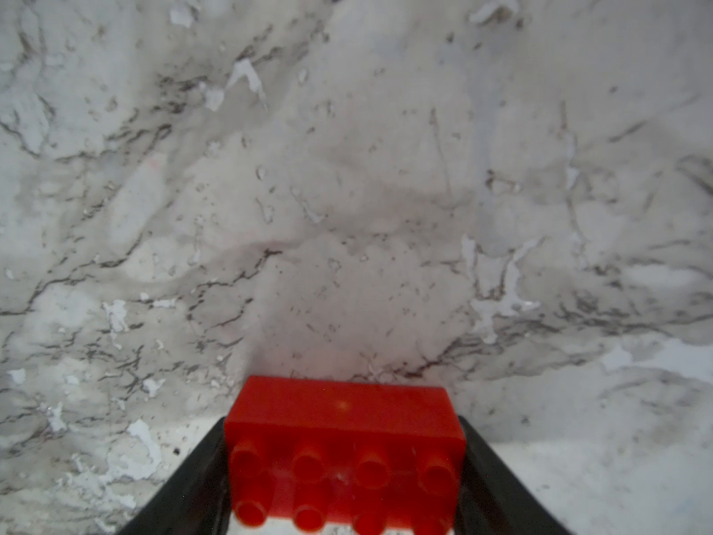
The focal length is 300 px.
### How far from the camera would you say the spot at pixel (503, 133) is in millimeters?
Looking through the camera, the spot at pixel (503, 133) is about 78 mm away.

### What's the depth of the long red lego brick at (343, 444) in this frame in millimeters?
The camera is separated from the long red lego brick at (343, 444) by 79 mm.

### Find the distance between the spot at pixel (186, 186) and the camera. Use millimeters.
The spot at pixel (186, 186) lies at roughly 80 mm from the camera.

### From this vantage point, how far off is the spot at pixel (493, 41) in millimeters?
The spot at pixel (493, 41) sits 73 mm from the camera.

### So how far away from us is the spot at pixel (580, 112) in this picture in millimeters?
From the viewpoint of this photo, the spot at pixel (580, 112) is 77 mm away.

